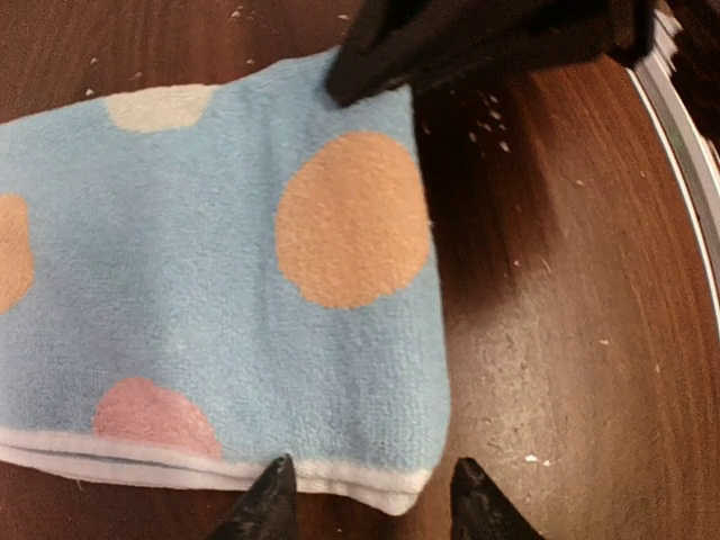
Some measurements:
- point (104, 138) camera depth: 10.2 cm.
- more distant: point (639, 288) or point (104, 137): Point (639, 288).
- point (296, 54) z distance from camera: 13.5 cm.
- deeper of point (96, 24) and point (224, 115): Point (96, 24).
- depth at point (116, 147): 10.3 cm.
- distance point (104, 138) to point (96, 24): 10.7 cm.
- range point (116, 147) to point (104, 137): 0.8 cm.
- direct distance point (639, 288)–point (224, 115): 17.1 cm.
